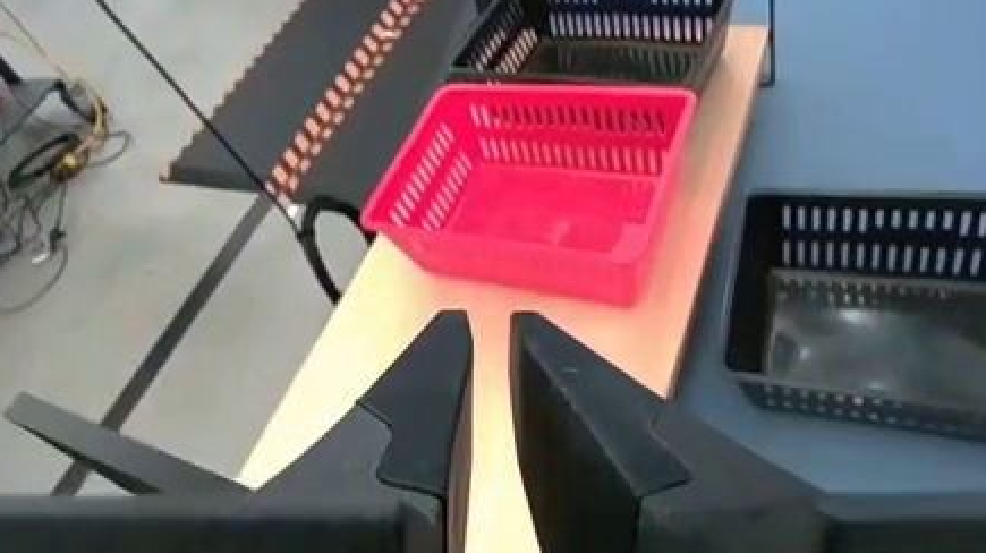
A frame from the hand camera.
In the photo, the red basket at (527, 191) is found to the right of the gripper.
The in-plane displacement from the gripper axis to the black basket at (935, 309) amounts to 24.4 centimetres right and 10.7 centimetres down.
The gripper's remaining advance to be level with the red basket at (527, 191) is 32.6 centimetres.
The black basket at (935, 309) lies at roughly 35.9 centimetres from the camera.
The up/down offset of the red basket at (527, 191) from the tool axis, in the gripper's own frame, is 7.8 centimetres down.
